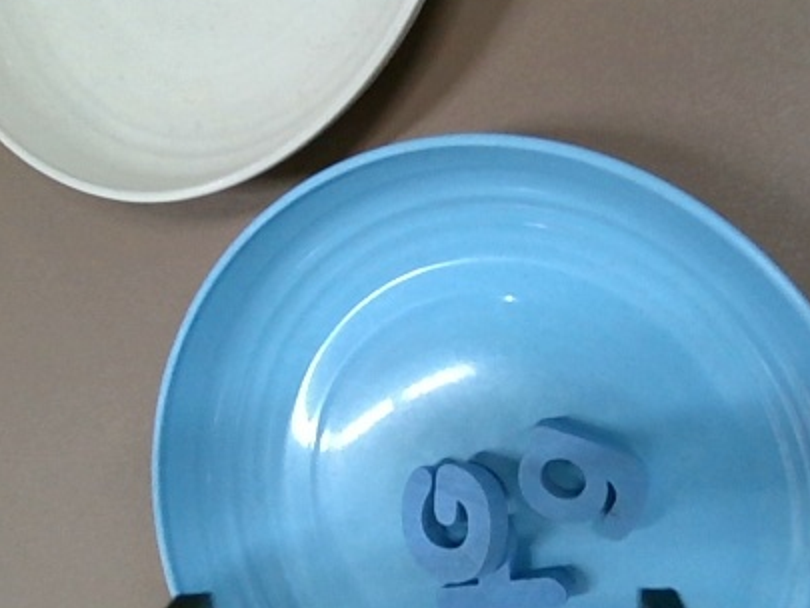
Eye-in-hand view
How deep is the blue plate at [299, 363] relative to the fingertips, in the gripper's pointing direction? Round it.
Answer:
Roughly 7cm.
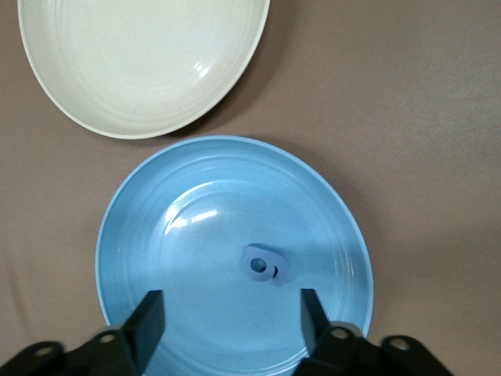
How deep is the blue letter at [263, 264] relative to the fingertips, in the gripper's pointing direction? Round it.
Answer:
Roughly 5cm.
